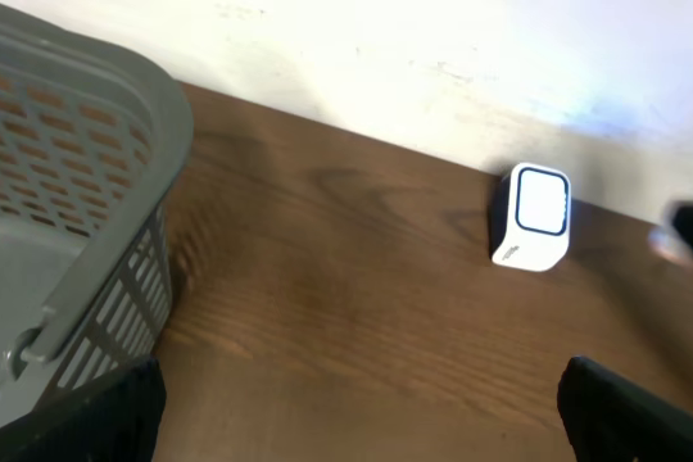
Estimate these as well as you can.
**Question:** How far is the grey plastic basket near (68, 119) displaced vertically from the end effector's aim, in the end effector frame?
**Answer:** 1.1 cm up

**Question:** What depth does the camera see the grey plastic basket near (68, 119) at?
**Answer:** about 31.0 cm

**Question:** How big is the sideways gap from the hand to the grey plastic basket near (68, 119), and which way?
**Answer:** 21.7 cm left

